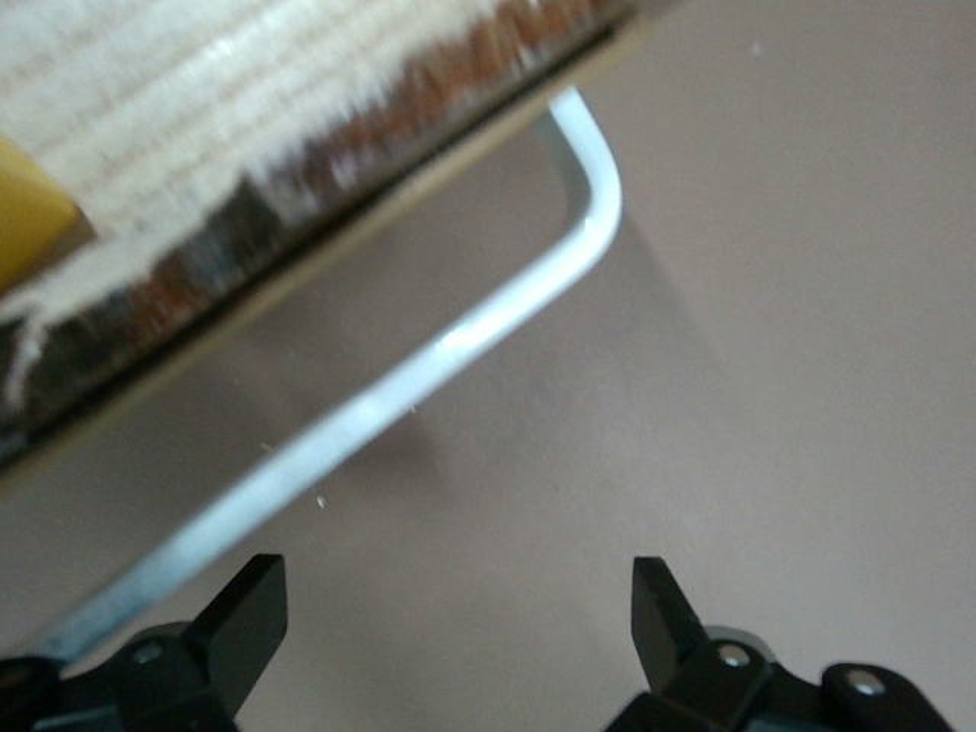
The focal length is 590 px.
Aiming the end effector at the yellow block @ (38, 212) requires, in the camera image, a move up.
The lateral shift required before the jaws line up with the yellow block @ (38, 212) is 3 inches left.
